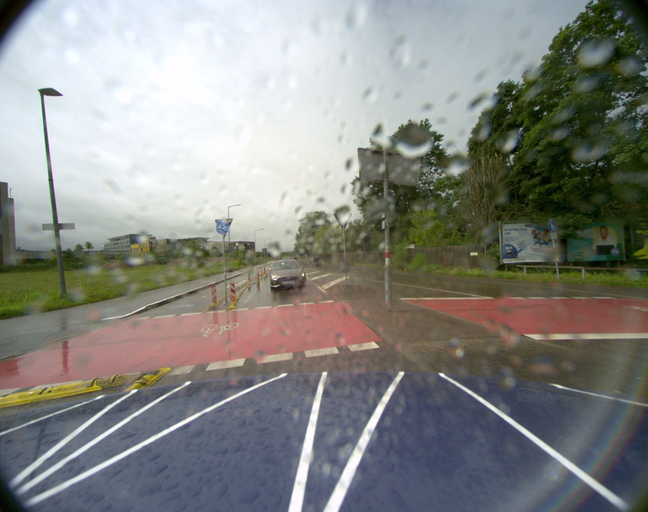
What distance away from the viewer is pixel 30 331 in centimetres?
599

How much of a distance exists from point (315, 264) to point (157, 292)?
84.3ft

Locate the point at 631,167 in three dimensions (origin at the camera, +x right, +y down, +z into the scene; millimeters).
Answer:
(14346, -4274, 10678)

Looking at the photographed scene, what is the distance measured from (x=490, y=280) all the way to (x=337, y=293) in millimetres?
9769

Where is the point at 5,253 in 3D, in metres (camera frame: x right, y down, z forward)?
(-83.01, -1.30, 59.13)

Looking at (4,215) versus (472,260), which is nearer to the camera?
(472,260)

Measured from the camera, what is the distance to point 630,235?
14.6 meters

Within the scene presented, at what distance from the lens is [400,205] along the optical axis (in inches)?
1405

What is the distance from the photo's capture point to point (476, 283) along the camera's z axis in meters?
12.1

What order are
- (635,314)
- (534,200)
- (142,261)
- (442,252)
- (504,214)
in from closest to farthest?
1. (635,314)
2. (534,200)
3. (504,214)
4. (442,252)
5. (142,261)

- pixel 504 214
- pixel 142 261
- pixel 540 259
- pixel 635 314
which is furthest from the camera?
pixel 142 261

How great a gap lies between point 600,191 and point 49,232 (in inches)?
1036

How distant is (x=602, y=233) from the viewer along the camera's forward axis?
1449 centimetres

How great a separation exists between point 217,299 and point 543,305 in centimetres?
1863

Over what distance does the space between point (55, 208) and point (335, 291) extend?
37.4 feet

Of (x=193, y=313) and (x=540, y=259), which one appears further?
(x=540, y=259)

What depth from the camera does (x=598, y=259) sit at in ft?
47.5

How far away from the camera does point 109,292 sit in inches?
420

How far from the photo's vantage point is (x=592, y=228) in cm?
1442

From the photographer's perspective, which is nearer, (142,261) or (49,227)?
(49,227)

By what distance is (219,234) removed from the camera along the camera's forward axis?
8882 millimetres

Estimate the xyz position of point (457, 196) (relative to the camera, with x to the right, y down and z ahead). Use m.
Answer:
(11.27, -5.25, 19.43)

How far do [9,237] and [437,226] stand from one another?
100750 millimetres
